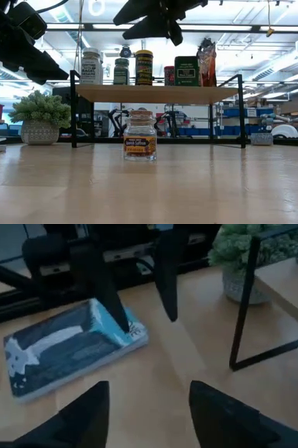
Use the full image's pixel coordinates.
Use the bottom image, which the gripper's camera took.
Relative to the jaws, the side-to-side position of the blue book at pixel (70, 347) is 4 in left.
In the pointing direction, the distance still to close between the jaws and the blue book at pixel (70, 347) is 11 in.
